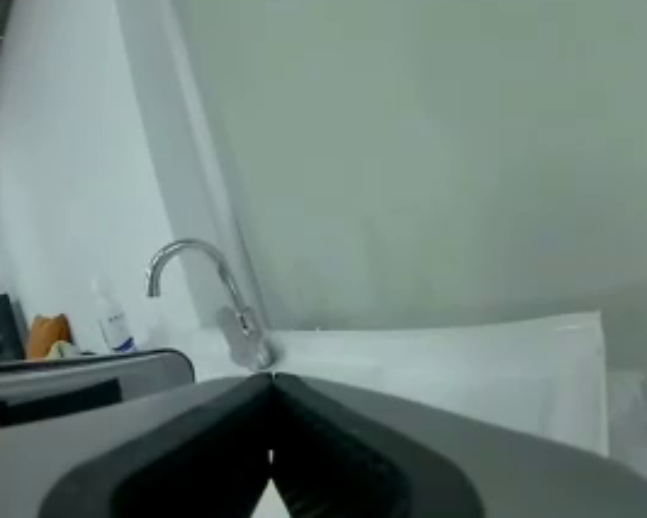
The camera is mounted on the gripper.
[INFO] depth to the spot at x=181, y=200 (millimeters): 889
[INFO] the spot at x=448, y=1 camera range (millimeters): 529
[INFO] the spot at x=268, y=305 depth (from camera) (millimeters): 1021
[INFO] the spot at x=404, y=40 observed depth (millimeters): 595
